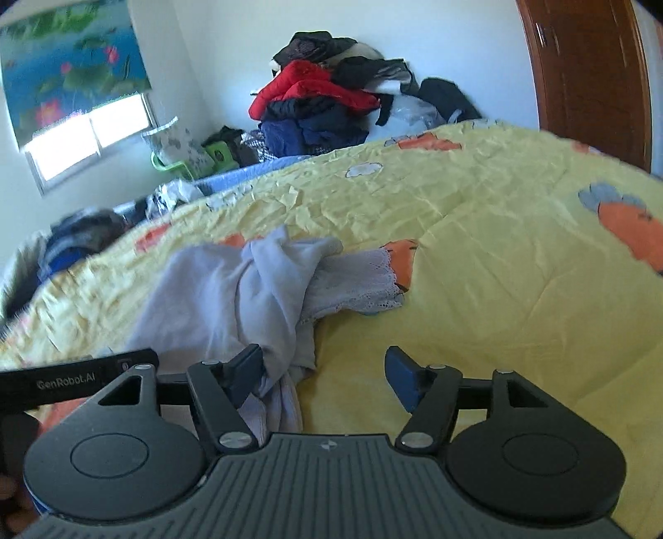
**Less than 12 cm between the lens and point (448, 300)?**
no

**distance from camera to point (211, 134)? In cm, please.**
247 cm

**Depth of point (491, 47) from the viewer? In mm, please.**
1250 mm

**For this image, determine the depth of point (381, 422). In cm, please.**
14 cm

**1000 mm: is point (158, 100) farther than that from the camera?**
yes

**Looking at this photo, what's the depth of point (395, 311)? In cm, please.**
21 cm

